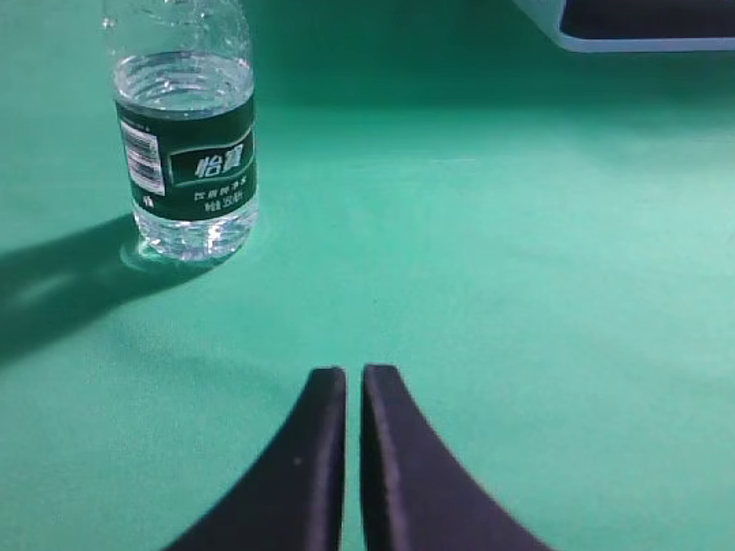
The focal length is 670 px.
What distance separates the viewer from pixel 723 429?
0.910 ft

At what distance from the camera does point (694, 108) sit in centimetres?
48.4

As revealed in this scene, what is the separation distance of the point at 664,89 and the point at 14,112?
456 mm

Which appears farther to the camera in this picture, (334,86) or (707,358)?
(334,86)

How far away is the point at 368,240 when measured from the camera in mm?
349

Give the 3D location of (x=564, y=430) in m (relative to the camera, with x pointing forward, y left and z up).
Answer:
(0.271, -0.077, -0.061)

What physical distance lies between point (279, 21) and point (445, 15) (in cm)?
14.8

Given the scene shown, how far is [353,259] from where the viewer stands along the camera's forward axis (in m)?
0.338

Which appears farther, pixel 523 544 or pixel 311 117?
pixel 311 117

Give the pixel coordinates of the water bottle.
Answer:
[181,116]

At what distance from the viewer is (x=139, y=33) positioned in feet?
0.814

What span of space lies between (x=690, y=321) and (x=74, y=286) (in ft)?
0.944

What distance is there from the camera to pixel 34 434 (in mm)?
253

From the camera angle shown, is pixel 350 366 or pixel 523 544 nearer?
pixel 523 544

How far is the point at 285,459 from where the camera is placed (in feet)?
0.284

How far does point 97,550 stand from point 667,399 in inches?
8.87

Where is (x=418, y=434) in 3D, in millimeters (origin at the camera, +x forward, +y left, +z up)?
(94, -7, -22)

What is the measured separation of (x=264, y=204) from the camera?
14.36 inches
